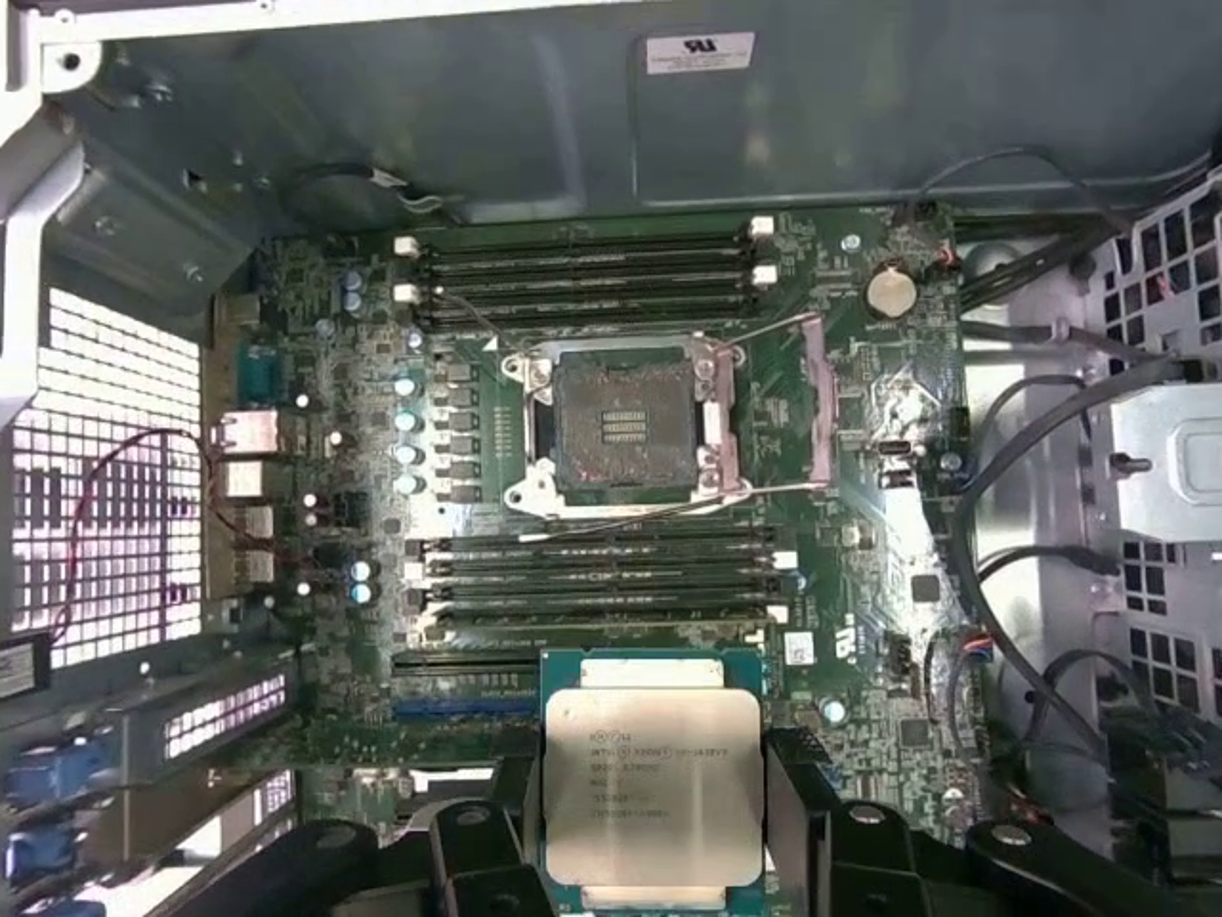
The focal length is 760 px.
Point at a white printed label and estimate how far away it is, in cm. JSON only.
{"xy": [690, 52], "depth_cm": 21.8}
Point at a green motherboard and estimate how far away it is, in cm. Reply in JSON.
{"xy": [663, 430], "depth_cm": 31.8}
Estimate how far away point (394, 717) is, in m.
0.317
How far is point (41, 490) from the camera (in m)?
0.211
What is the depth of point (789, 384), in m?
0.321
